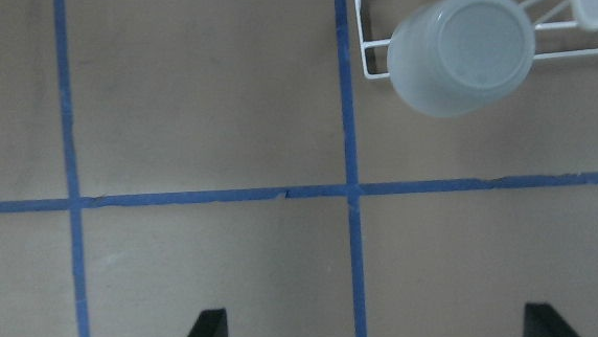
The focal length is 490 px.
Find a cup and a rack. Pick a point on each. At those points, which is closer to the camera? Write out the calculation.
Cup: pixel (464, 51), depth ~ 25.2 cm
Rack: pixel (361, 16), depth ~ 40.5 cm
Depths: 25.2 < 40.5
Closer to the camera: cup
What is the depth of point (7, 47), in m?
0.416
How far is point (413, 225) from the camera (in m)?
0.407
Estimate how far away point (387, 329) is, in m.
0.409
